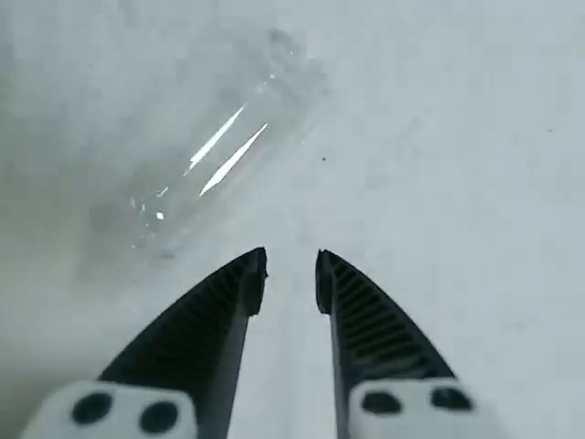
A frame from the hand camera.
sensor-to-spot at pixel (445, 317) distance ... 8 inches
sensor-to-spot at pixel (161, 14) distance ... 7 inches
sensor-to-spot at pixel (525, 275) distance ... 8 inches
